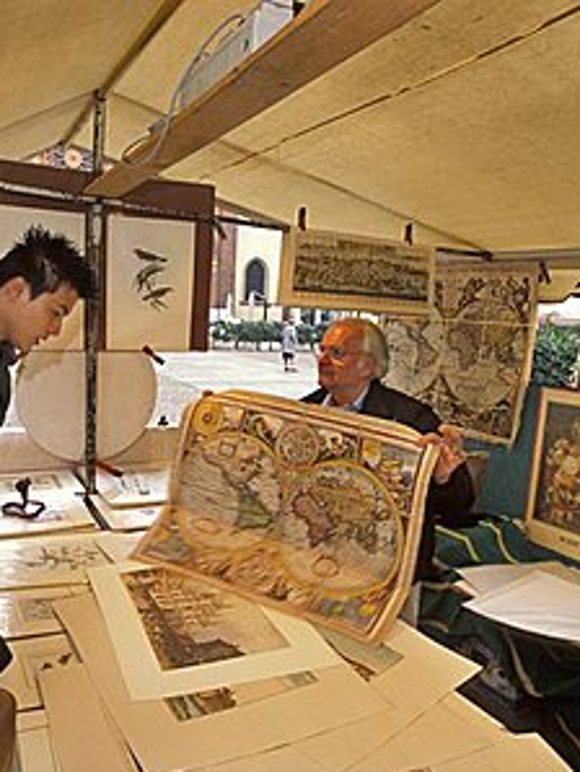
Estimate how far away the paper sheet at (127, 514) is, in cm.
187.7
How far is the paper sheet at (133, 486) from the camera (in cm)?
218.5
